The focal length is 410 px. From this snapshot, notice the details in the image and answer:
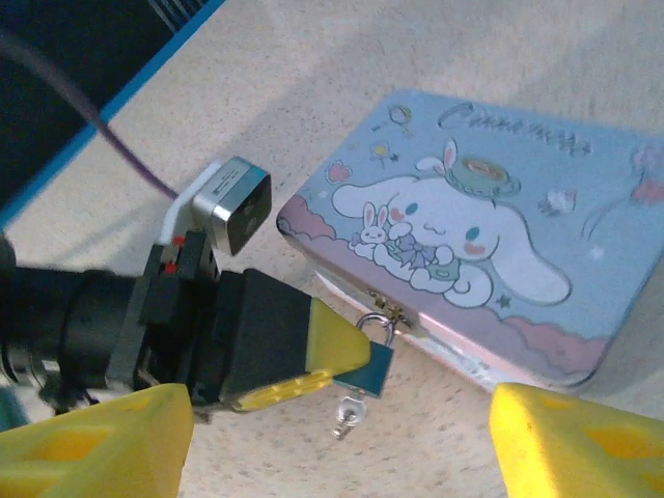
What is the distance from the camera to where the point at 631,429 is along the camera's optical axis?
7.0 centimetres

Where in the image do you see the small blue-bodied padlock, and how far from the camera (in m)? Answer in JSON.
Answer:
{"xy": [375, 362], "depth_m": 0.196}

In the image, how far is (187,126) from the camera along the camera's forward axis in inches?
20.07

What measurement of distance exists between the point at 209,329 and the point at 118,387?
0.05 meters

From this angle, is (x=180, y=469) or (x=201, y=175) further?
(x=201, y=175)

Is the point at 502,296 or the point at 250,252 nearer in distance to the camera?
the point at 502,296

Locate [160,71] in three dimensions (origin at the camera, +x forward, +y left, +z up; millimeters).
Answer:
(635, 273, 287)

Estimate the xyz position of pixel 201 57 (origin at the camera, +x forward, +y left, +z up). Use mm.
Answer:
(598, 196, 290)

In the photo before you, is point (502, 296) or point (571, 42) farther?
point (571, 42)

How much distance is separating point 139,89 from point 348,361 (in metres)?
0.62

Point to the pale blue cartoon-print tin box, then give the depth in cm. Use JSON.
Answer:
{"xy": [466, 239], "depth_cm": 19.2}

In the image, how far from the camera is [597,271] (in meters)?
0.16

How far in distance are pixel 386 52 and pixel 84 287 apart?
0.37 metres

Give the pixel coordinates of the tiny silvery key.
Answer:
(348, 416)

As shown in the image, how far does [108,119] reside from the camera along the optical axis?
62.0 centimetres

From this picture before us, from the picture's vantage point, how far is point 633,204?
0.17 metres

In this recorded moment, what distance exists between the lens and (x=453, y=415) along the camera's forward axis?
8.87 inches

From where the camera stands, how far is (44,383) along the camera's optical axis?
0.572ft

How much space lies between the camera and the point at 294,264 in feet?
1.07

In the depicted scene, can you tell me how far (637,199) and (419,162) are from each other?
0.10m
